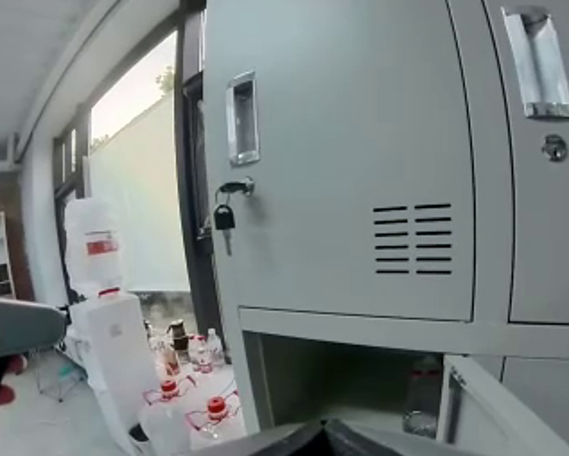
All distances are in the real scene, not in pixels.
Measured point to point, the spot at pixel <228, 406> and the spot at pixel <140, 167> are 155.2 centimeters apart.
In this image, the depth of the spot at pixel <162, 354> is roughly 133.5 centimeters.
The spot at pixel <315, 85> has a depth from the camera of 26.4 centimeters.
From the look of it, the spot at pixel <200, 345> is 126.5 centimeters from the camera.
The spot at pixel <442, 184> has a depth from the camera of 20.1 centimeters.
